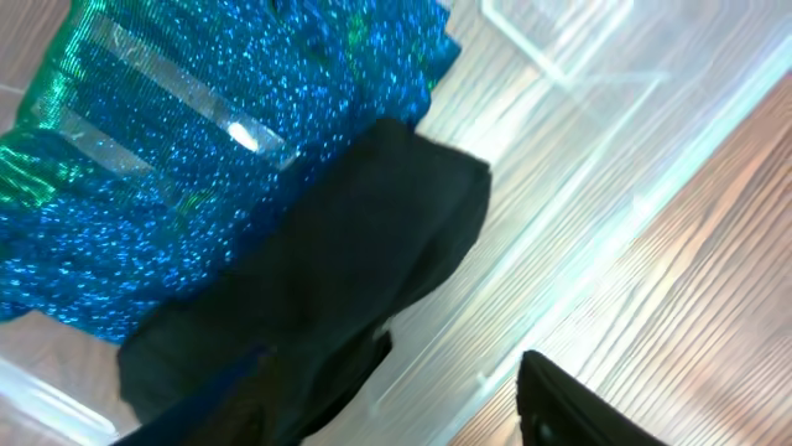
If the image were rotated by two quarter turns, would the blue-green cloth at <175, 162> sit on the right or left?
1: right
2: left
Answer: 1: right
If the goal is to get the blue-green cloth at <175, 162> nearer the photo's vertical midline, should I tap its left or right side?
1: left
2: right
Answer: 1: left
